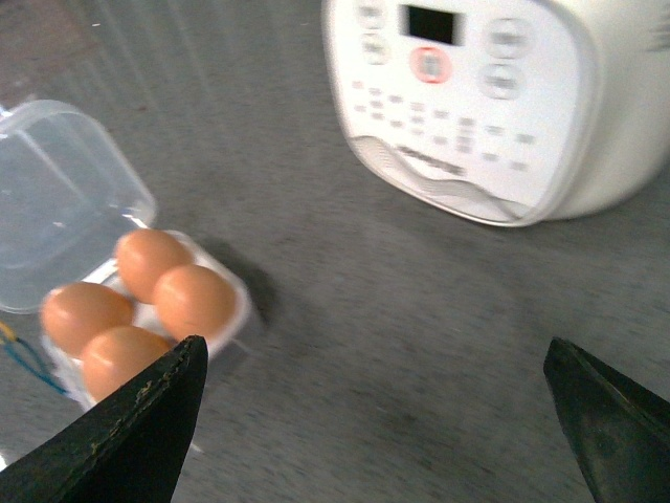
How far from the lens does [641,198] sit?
10.58 inches

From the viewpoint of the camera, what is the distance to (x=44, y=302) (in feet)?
0.75

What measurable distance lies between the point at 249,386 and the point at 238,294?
0.176 ft

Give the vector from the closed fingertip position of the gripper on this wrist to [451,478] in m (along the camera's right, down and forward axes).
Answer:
(0.046, 0.081, 0.092)

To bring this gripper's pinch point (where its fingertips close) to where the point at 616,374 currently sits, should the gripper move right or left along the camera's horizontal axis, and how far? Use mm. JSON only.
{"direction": "right", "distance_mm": 49}

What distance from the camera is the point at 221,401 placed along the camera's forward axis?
237 mm

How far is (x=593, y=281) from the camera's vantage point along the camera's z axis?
24.0 cm

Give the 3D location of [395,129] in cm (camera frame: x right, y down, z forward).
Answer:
(3.5, -7.5, 24.7)

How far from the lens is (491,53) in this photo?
176mm

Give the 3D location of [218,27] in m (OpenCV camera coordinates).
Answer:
(-0.166, -0.322, 0.582)

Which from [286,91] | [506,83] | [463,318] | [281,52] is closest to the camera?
[506,83]

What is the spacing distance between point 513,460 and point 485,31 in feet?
0.62

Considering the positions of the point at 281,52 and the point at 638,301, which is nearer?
the point at 638,301

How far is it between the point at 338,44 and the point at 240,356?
0.19 meters

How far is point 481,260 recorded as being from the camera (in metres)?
0.26

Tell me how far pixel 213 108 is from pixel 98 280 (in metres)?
0.25

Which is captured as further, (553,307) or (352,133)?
(352,133)

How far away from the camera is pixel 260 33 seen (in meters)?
0.54

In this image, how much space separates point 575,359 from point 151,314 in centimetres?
22.7

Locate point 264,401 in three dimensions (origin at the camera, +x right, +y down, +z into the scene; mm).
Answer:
(-40, 81, 233)

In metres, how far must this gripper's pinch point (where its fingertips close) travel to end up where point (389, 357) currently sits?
0.14

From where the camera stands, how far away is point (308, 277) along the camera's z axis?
11.05 inches

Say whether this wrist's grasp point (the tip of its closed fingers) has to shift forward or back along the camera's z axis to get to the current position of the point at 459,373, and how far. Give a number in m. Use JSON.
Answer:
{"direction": "forward", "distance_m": 0.121}

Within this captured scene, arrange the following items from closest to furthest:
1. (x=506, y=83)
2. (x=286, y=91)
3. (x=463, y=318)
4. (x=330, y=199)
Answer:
(x=506, y=83) < (x=463, y=318) < (x=330, y=199) < (x=286, y=91)

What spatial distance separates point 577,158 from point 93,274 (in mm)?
284

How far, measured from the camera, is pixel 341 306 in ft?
0.86

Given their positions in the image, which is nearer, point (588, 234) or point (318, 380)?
point (318, 380)
